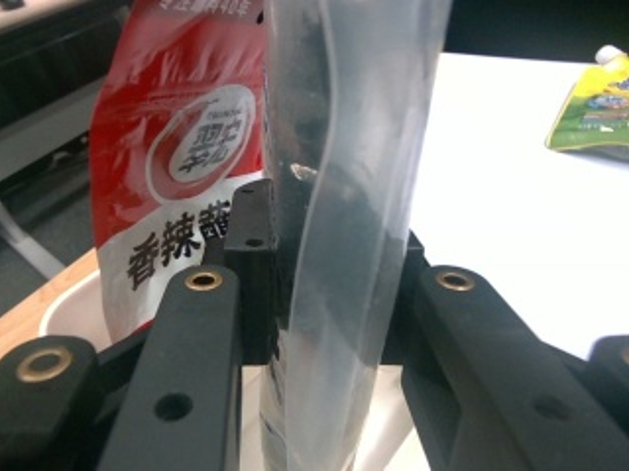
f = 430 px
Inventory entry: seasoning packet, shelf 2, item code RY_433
Estimate the distance from the camera to the surface at (x=464, y=366). [centimeters] Answer in JSON.
Answer: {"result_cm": 6.2}
Depth reading at the surface at (x=173, y=260) (centimeters)? Answer in JSON.
Answer: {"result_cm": 22.4}
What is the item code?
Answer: The item code is RY_433.
Tell me how far it is between the red packet at pixel (x=177, y=148) and the surface at (x=464, y=366). [centimeters] Answer in JSON.
Answer: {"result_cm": 16.1}
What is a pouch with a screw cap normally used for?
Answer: It is normally used to hold and pour out a liquid or paste.
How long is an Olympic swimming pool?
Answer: An Olympic swimming pool is 50 metres long.
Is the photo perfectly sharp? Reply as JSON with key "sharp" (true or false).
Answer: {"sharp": false}
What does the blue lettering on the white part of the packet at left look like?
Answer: The large lettering on the white part of that packet is black, not blue, and is in Chinese characters.
